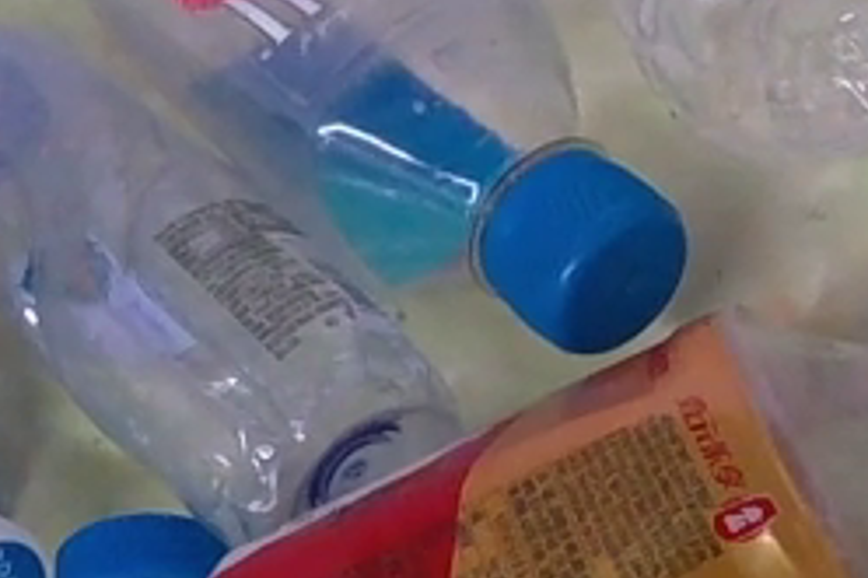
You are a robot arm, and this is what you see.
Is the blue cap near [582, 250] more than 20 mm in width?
yep
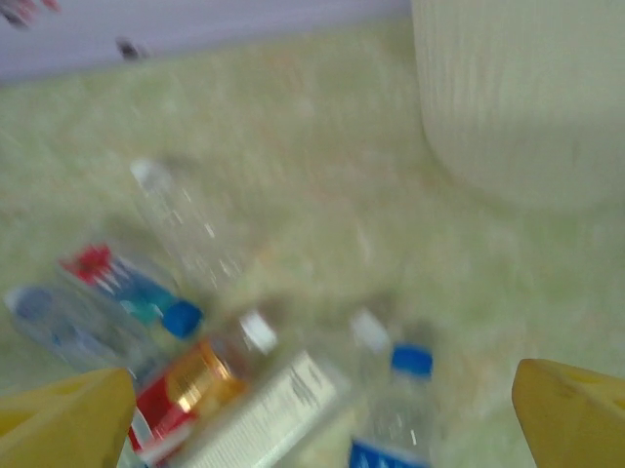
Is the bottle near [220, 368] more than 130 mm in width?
nope
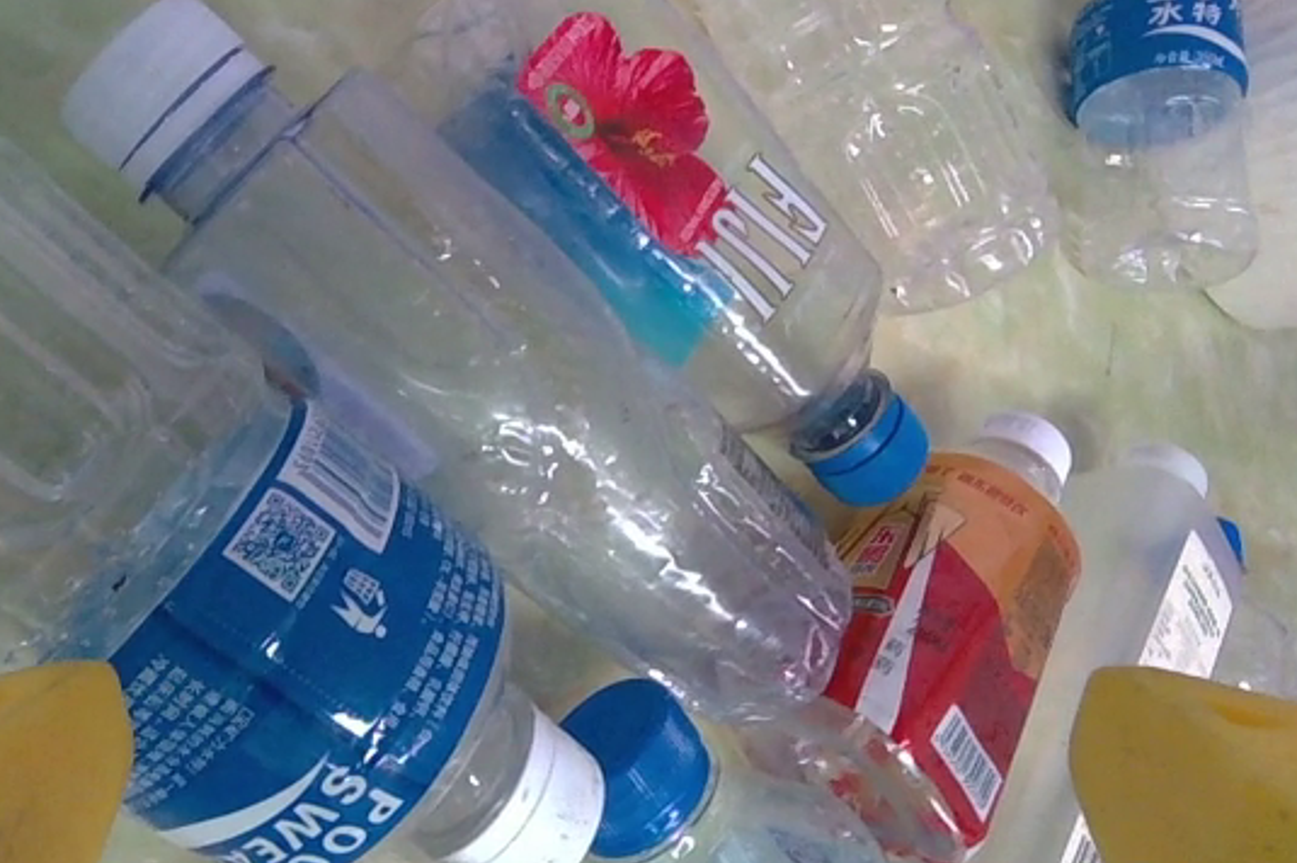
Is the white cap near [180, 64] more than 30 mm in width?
nope
